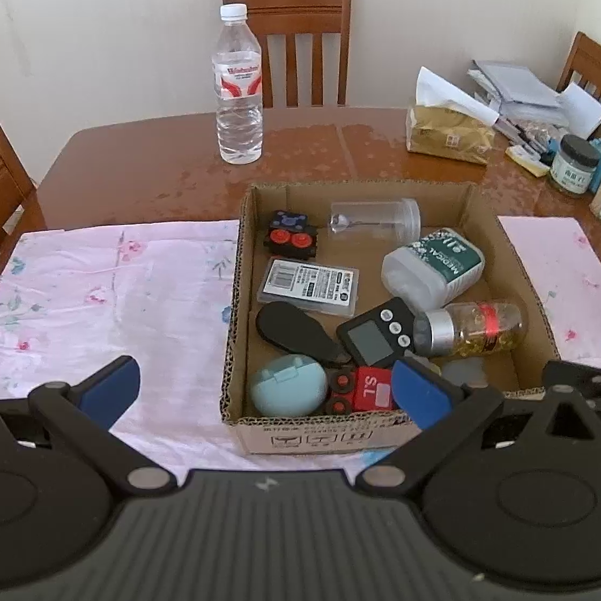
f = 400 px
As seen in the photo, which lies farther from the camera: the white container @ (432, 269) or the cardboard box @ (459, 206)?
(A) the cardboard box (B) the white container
(A) the cardboard box
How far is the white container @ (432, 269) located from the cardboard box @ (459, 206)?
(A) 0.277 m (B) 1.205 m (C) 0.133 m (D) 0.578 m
(C) 0.133 m
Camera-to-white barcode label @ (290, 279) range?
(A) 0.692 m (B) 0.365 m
(B) 0.365 m
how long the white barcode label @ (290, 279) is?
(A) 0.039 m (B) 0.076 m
(B) 0.076 m
